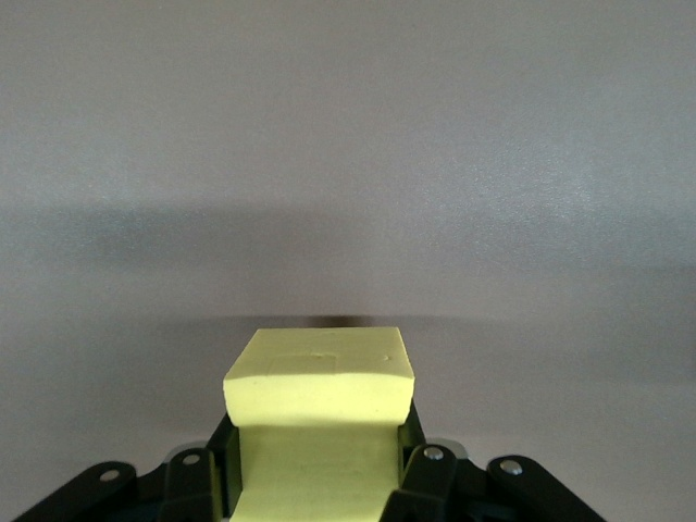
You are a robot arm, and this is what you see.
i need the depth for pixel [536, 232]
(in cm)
21.7 cm
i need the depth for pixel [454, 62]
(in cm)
20.7 cm
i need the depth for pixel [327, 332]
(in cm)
17.6 cm
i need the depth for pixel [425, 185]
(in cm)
21.4 cm
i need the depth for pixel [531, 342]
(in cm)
22.4 cm
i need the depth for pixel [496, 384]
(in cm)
22.6 cm
